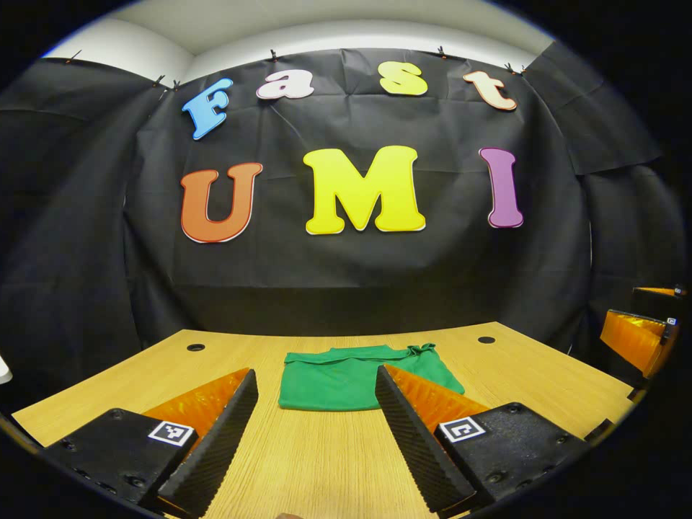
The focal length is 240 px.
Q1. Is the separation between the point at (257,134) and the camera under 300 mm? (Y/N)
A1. N

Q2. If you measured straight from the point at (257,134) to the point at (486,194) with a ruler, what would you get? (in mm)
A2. 774 mm

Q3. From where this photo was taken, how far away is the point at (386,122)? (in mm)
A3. 612 mm

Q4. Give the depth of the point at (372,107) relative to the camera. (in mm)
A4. 613 mm

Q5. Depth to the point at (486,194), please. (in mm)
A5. 592 mm

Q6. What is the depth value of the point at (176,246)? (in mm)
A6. 609 mm

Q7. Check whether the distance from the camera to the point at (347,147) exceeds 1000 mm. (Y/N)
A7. N

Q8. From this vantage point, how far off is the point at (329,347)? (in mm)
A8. 583 mm

